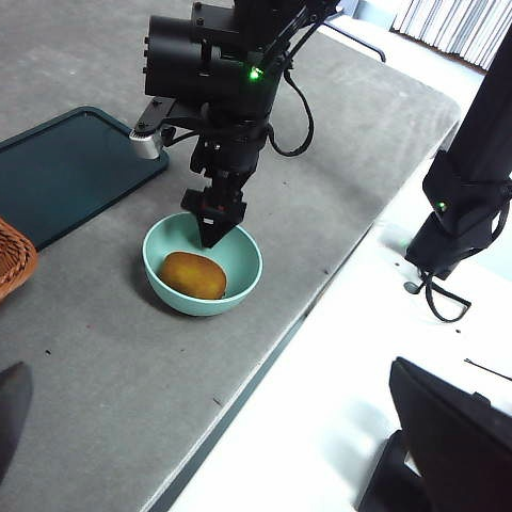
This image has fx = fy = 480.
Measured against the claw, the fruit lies left.
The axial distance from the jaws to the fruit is 13.2 inches.
